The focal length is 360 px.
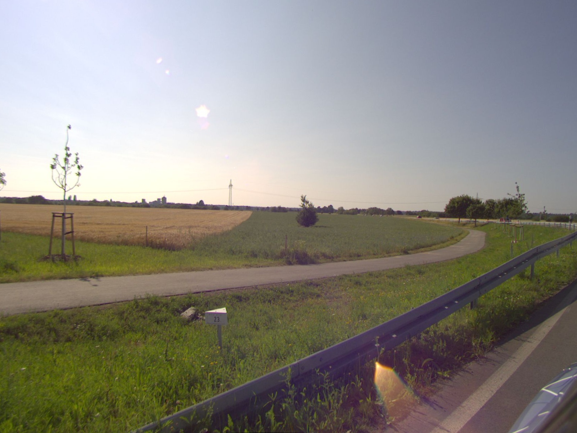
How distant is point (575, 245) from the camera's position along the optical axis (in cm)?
1450

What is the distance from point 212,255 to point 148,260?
338 cm

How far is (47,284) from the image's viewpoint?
332 inches

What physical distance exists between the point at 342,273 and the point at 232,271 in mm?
4040

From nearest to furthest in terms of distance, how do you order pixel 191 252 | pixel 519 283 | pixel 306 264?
1. pixel 519 283
2. pixel 306 264
3. pixel 191 252

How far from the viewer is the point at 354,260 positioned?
19549mm

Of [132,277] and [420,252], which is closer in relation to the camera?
[132,277]

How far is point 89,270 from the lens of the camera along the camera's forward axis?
10662mm

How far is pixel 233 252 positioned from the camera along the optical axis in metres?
18.0

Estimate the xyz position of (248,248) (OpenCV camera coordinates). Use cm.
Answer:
(-209, 158, 1861)

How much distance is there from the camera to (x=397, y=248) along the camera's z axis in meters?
26.9

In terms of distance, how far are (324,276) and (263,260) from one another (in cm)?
468

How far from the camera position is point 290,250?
55.7ft

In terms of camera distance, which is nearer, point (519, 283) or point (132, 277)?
point (519, 283)

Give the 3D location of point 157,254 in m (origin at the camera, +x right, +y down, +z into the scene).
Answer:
(-6.16, 1.70, 16.45)

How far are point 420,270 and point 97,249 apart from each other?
49.2 ft

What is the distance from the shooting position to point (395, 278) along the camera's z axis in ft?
45.2

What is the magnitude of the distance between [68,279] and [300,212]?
224 feet

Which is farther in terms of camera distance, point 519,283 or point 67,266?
point 67,266

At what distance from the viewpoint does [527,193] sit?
3841 centimetres

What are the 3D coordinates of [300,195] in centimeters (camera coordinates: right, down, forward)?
(258, -430, 7652)

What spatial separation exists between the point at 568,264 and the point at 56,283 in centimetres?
1334

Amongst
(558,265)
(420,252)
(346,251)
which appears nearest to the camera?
(558,265)
